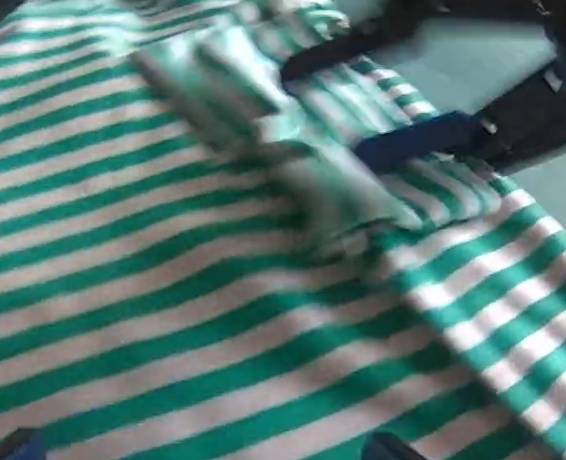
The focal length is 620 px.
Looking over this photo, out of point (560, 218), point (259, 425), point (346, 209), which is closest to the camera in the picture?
point (259, 425)

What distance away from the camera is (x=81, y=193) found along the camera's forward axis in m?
0.23

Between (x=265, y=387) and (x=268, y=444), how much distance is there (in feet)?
0.06

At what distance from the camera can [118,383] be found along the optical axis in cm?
17.3

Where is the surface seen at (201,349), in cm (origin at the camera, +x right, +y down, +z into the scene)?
(-2.5, 3.6, 18.5)

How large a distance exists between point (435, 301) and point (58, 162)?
6.28 inches

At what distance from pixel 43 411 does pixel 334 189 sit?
0.13 meters

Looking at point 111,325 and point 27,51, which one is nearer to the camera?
point 111,325

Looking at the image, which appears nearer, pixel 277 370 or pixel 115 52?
pixel 277 370

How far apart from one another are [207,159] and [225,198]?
26 mm

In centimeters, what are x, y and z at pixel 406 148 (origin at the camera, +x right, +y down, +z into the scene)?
(5.2, -3.4, 25.4)

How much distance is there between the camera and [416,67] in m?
0.40

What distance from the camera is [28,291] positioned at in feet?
0.64

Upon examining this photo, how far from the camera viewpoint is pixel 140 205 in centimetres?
23.1

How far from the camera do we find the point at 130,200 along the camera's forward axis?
0.766ft

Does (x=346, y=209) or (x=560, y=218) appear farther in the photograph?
(x=560, y=218)

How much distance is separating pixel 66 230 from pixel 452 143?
0.16 metres

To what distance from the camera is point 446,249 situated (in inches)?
8.89

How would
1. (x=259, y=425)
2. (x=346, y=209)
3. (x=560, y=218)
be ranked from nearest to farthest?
1. (x=259, y=425)
2. (x=346, y=209)
3. (x=560, y=218)

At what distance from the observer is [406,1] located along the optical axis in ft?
0.64

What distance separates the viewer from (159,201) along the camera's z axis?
0.23 metres

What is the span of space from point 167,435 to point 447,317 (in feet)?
0.32

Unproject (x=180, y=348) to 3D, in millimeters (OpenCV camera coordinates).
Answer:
(-31, 36, 185)
